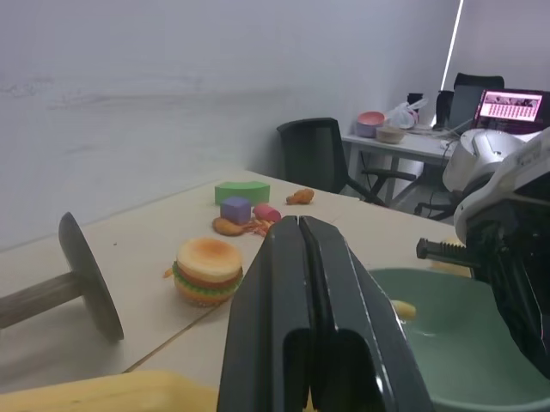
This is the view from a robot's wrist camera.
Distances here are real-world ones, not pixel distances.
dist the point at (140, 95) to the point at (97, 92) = 8.6cm
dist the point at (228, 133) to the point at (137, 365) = 62.8cm
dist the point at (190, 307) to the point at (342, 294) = 38.1cm
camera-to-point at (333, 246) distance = 7.4cm
